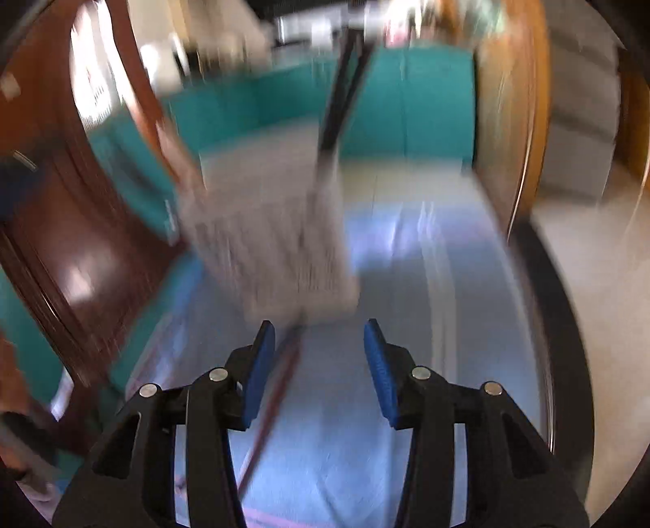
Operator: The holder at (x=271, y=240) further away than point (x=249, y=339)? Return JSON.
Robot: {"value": false}
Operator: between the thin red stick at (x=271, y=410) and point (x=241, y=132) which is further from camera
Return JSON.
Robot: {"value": "point (x=241, y=132)"}
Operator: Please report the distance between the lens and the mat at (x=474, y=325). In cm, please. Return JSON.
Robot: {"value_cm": 20.6}
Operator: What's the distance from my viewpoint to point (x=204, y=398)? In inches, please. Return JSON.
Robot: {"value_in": 2.5}
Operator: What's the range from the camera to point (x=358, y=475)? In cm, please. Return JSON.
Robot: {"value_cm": 14.2}
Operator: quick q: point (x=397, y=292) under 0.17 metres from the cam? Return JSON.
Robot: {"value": false}
